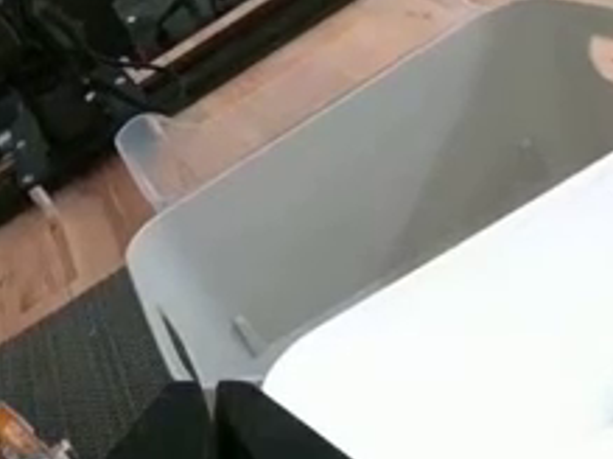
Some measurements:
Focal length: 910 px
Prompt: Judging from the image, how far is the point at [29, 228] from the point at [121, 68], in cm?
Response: 15.2 cm

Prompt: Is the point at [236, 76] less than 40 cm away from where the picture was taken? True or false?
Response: false

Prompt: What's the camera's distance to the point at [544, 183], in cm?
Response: 42.1 cm

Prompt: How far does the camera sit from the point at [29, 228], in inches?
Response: 27.1 in

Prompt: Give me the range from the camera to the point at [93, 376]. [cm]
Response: 46.1 cm

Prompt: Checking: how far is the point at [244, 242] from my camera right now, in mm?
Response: 393 mm

